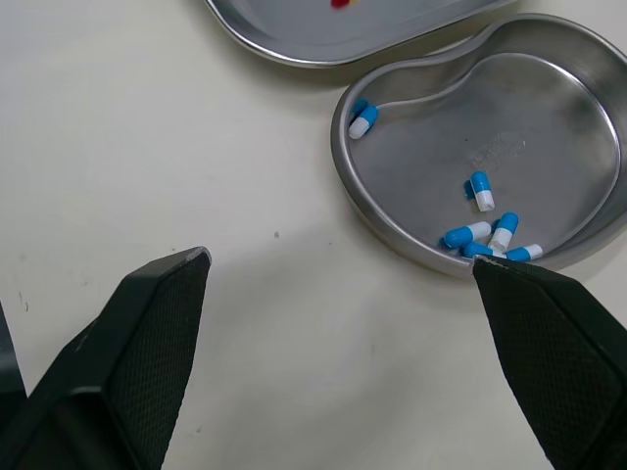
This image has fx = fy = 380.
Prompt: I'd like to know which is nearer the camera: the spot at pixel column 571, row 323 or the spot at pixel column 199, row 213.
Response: the spot at pixel column 571, row 323

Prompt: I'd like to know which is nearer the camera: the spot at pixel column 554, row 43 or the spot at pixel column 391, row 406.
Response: the spot at pixel column 391, row 406

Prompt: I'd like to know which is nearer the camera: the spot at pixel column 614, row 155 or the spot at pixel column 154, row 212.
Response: the spot at pixel column 154, row 212

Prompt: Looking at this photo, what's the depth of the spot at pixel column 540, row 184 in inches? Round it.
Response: approximately 7 inches

